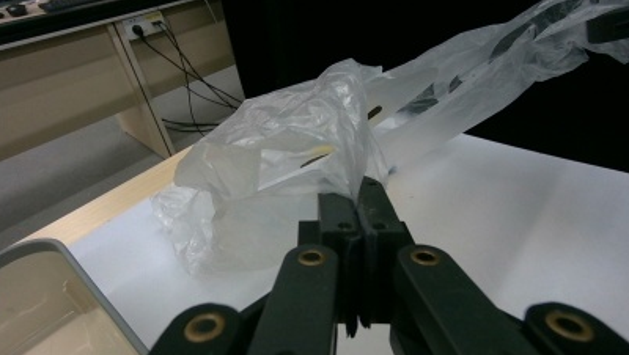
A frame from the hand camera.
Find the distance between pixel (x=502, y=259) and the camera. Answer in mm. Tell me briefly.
The distance from the camera to pixel (x=502, y=259) is 313 mm.

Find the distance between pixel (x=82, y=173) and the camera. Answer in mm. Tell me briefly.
The distance from the camera to pixel (x=82, y=173) is 1835 mm.

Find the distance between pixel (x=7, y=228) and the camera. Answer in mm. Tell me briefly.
The distance from the camera to pixel (x=7, y=228) is 1527 mm.

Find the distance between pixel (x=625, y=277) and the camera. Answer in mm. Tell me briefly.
The distance from the camera to pixel (x=625, y=277) is 286 mm.

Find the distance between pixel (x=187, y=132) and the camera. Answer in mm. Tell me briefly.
The distance from the camera to pixel (x=187, y=132) is 2008 mm.

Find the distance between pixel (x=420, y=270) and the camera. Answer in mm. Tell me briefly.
The distance from the camera to pixel (x=420, y=270) is 66 mm.

